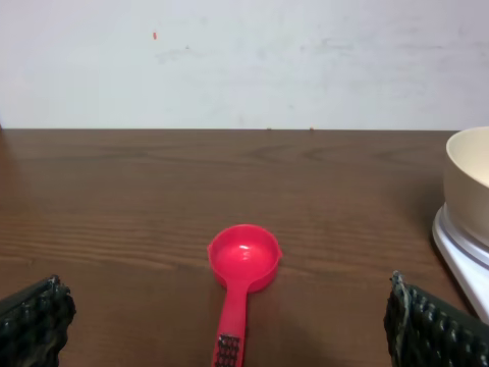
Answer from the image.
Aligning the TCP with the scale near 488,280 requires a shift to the right.
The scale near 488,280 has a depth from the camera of 27.0 cm.
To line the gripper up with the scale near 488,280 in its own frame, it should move 21.2 cm right and 11.8 cm down.
